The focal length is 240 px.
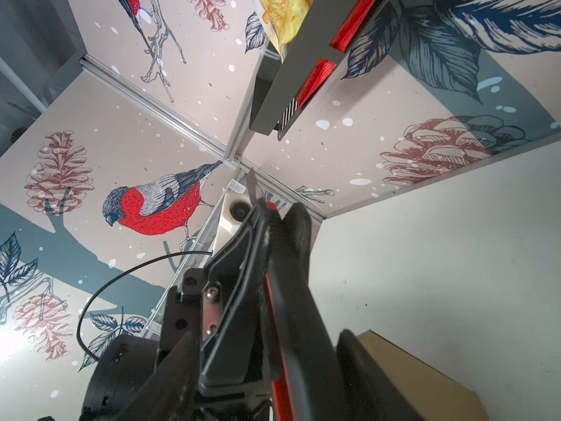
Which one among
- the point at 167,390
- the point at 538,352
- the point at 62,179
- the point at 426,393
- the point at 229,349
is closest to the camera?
the point at 167,390

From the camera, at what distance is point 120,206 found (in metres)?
0.713

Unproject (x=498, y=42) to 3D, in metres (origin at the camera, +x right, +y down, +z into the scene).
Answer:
(0.290, -0.210, 0.327)

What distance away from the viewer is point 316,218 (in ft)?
3.022

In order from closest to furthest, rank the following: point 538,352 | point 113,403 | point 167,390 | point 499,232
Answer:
point 167,390 → point 113,403 → point 538,352 → point 499,232

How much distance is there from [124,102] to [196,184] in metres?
0.355

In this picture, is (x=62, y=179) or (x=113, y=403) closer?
(x=113, y=403)

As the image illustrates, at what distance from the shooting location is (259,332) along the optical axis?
0.364 ft

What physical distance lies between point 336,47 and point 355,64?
0.206 metres

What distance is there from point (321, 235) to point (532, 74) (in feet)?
1.954

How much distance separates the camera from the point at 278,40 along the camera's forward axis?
30.3cm

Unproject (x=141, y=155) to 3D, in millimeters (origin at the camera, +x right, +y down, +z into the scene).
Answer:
(-463, -170, 758)

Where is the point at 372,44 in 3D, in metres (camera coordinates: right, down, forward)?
(0.149, -0.255, 0.391)

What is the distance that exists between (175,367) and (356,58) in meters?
0.486

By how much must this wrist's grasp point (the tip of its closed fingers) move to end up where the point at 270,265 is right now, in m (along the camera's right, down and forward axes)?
(0.002, -0.028, 0.004)

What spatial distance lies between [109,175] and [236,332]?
821mm

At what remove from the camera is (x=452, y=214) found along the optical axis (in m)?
0.435

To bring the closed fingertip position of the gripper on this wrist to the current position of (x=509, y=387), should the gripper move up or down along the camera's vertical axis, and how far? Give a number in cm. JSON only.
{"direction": "down", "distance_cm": 13.0}

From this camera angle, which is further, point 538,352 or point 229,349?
point 538,352

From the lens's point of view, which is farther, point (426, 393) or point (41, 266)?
point (41, 266)

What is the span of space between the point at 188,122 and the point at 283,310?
84.7 centimetres

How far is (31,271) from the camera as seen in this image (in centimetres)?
61.6

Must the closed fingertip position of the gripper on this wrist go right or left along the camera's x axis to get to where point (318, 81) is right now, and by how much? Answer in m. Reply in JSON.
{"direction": "right", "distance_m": 0.053}

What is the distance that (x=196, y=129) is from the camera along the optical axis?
0.807 meters

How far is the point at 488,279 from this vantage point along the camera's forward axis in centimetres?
33.8

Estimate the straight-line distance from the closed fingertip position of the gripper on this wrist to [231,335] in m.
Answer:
0.019

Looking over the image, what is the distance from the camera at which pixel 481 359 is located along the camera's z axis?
0.989 ft
